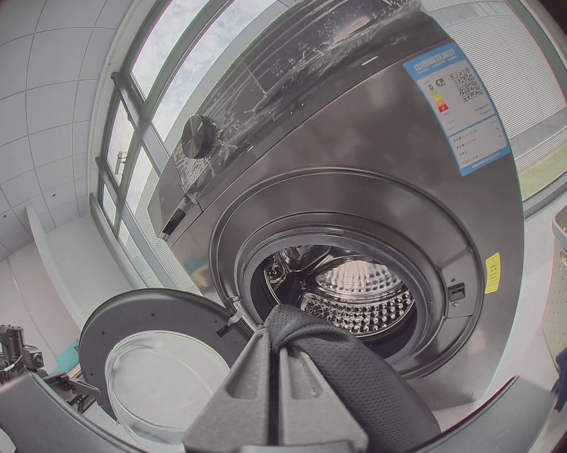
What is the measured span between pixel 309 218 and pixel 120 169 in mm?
2670

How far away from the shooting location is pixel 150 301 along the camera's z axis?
269mm

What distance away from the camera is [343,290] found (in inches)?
21.90

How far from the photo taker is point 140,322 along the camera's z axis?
25.2cm

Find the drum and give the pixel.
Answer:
[351,297]

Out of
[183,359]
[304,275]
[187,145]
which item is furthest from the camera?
[304,275]

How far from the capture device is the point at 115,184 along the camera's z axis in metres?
1.944

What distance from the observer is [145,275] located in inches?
101.92

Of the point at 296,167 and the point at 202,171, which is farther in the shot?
the point at 202,171

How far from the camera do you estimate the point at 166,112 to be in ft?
3.817

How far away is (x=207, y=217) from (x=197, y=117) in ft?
0.493

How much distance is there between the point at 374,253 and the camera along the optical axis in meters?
0.187

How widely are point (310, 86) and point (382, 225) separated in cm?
15.7

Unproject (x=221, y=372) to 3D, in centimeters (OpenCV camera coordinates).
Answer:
(-12.8, 31.2, 28.8)

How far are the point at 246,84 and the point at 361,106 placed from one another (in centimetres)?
12.2

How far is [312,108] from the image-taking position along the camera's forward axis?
0.150 metres

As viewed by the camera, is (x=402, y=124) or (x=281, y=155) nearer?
(x=402, y=124)

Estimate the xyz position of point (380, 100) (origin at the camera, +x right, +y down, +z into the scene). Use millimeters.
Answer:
(86, -110, 126)
